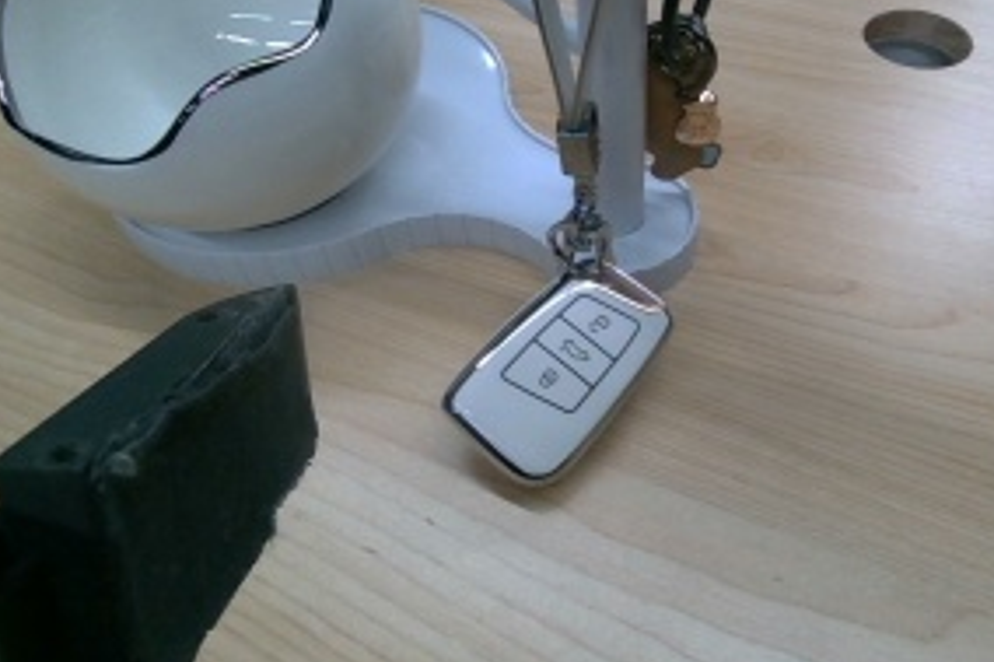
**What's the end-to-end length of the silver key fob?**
66 mm

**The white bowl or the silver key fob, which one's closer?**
the silver key fob

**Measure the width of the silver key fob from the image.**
39 mm

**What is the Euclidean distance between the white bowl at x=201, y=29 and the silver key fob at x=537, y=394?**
202 mm

